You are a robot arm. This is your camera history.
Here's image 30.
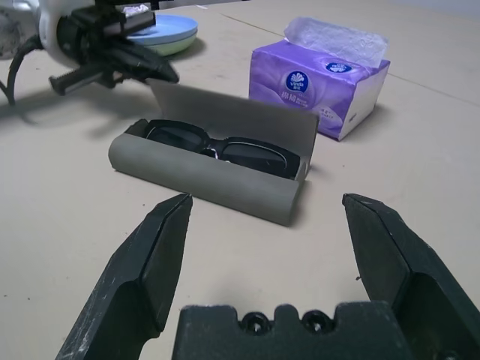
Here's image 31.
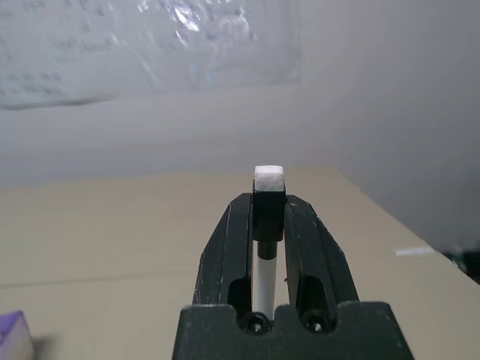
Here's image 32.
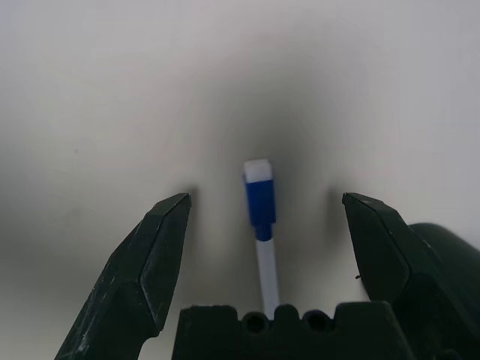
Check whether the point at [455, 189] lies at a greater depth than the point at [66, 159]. Yes.
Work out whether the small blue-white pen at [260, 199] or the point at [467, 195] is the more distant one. The point at [467, 195], it's more distant.
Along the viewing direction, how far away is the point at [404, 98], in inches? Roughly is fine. It's 5 inches away.
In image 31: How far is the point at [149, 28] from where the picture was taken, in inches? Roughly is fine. It's about 49 inches away.
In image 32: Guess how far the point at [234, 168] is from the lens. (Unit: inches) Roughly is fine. I'd say 6 inches.
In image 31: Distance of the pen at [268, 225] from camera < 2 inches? No.
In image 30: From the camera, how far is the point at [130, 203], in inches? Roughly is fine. It's roughly 9 inches from the lens.
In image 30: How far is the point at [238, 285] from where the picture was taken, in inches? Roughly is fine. Estimated at 7 inches.
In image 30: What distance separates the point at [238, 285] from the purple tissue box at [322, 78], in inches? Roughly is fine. Somewhere around 8 inches.
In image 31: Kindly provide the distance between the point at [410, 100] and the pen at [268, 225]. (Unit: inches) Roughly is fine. Looks like 60 inches.
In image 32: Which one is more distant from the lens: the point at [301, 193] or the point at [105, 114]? The point at [301, 193] is more distant.
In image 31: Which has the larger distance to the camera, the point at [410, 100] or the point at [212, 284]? The farther one is the point at [410, 100].
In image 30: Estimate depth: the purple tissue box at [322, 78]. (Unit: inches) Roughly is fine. The camera is 11 inches from the purple tissue box at [322, 78].
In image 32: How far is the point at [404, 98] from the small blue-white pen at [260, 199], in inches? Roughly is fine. Looks like 3 inches.
